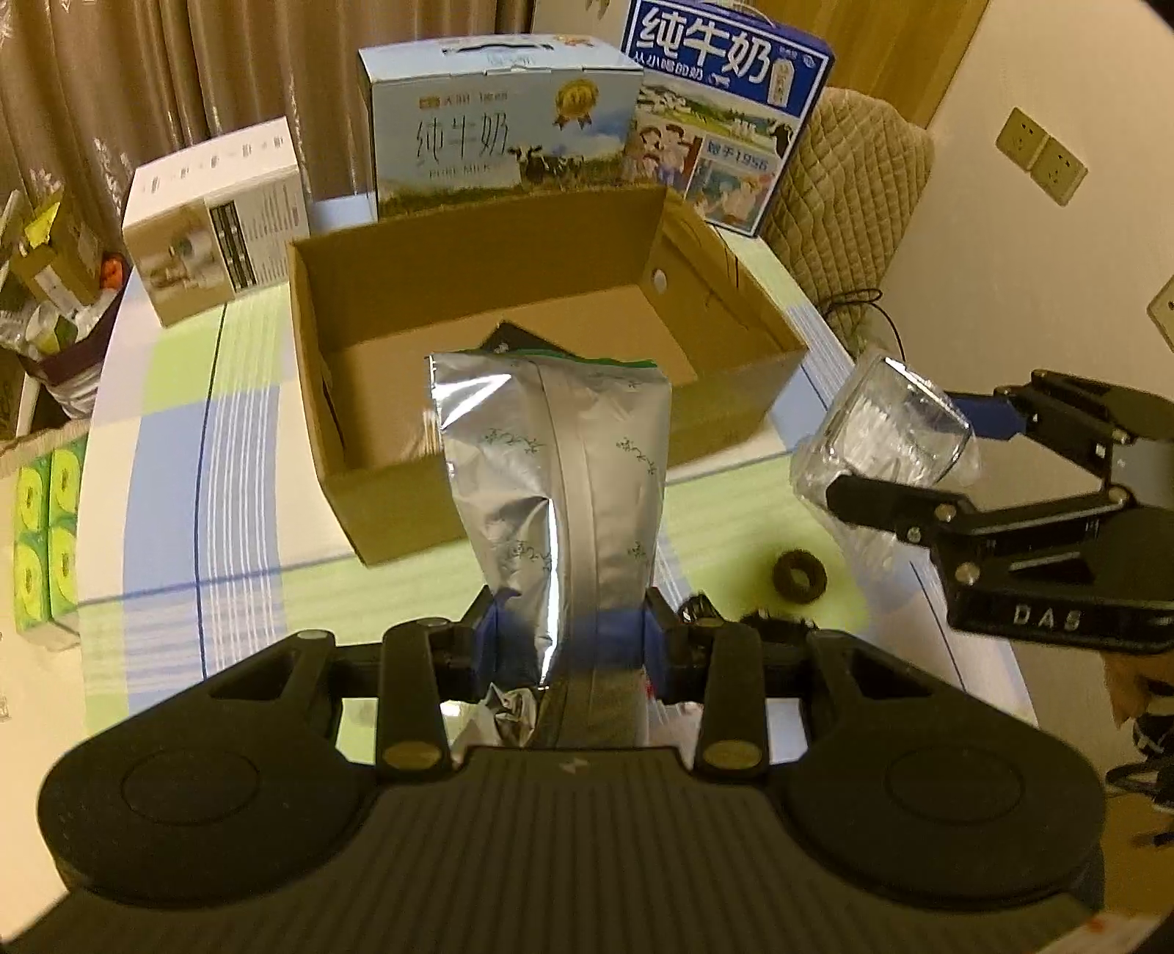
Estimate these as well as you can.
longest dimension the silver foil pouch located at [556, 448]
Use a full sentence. The length of the silver foil pouch located at [556, 448] is about 83 mm.
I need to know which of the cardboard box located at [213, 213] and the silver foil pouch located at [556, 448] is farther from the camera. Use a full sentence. Of the cardboard box located at [213, 213] and the silver foil pouch located at [556, 448], the camera is farther from the cardboard box.
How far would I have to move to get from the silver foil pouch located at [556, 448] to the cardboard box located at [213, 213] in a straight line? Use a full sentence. The silver foil pouch located at [556, 448] and the cardboard box located at [213, 213] sit about 455 mm from each other.
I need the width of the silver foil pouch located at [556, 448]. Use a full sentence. The width across the silver foil pouch located at [556, 448] works out to 50 mm.
